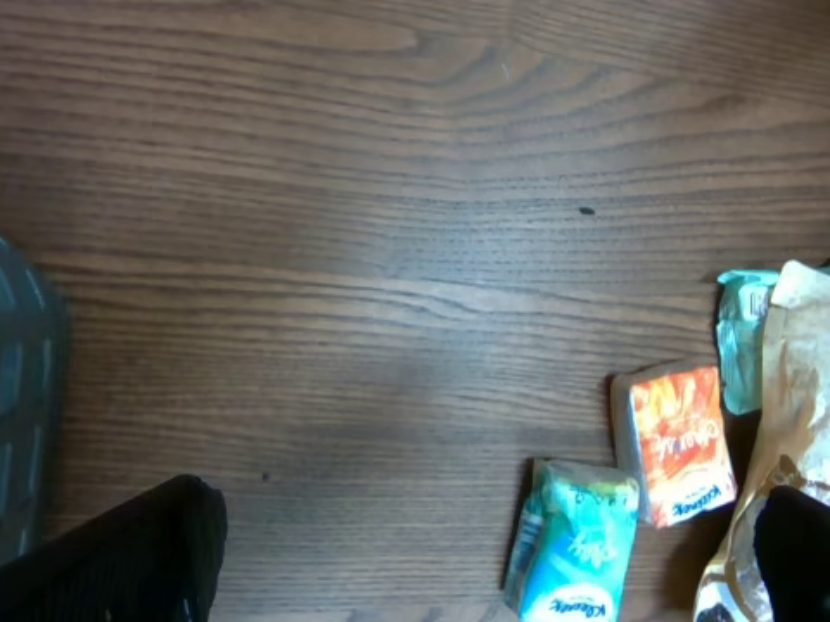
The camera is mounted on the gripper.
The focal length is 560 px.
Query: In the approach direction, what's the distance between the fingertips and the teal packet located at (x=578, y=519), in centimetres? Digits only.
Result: 12.0
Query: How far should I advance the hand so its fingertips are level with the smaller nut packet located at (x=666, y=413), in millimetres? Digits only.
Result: 157
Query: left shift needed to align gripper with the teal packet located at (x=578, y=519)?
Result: no
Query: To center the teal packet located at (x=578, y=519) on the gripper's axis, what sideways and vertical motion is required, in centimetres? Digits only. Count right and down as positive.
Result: 4.3, 12.7
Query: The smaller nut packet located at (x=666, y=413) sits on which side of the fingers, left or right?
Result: right
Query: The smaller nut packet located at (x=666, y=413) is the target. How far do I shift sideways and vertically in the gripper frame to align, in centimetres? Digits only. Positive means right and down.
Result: 8.9, 9.5
